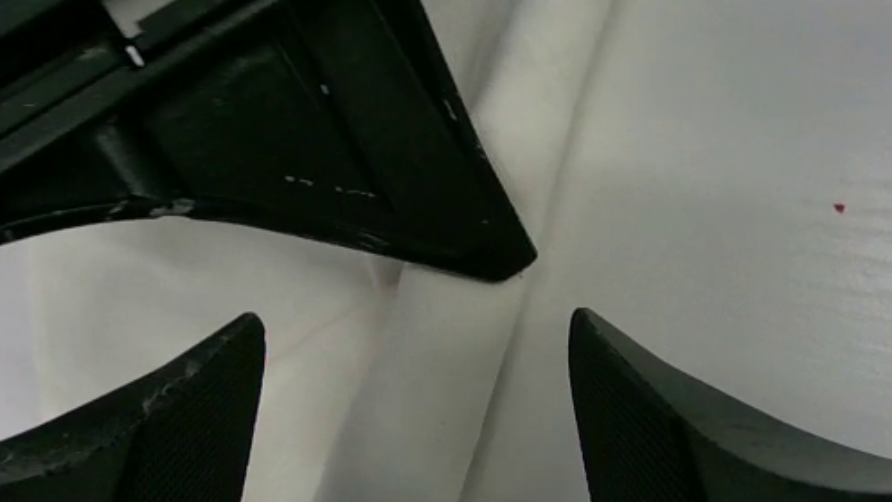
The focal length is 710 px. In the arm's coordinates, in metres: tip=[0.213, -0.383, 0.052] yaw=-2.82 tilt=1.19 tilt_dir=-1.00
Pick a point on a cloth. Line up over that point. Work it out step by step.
Cloth: at (385, 360)
Where the gripper would land: (467, 337)
Offset right in the picture ≈ -0.022 m
Offset up in the picture ≈ -0.005 m
Picture right, in the arm's axes = (cos(yaw), sin(yaw)) = (cos(-2.82), sin(-2.82)) = (-0.949, -0.316)
Picture up, in the arm's axes = (-sin(yaw), cos(yaw)) = (0.316, -0.949)
Move = offset right × picture right + offset up × picture up = -0.022 × (-0.949, -0.316) + (-0.005) × (0.316, -0.949) = (0.019, 0.012) m
Target = tip + move = (0.213, -0.383) + (0.019, 0.012) = (0.232, -0.371) m
Length of the move = √(0.019² + 0.012²) = 0.022 m
Lined up before moving (within 0.02 m)? 0.022 ≥ 0.02, so no
